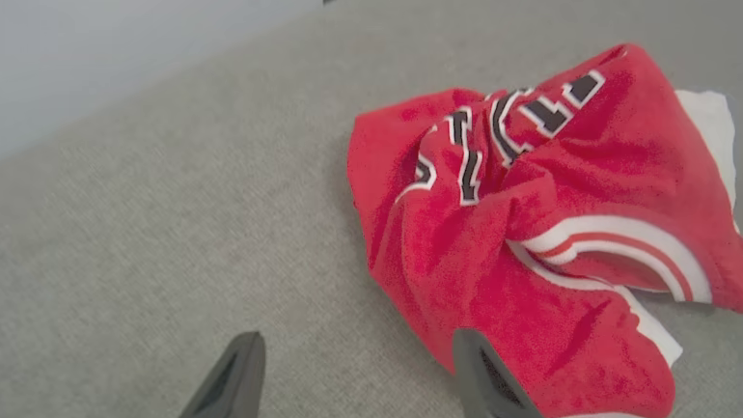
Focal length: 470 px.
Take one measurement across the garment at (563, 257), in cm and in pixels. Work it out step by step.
Actual size: about 16.3 cm
Edge pixels: (405, 319), (731, 192)
Size in pixels = sqrt((731 - 405)^2 + (319 - 192)^2) = 350 px
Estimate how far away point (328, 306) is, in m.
0.230
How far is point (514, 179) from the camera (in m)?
0.202
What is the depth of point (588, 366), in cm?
18.6
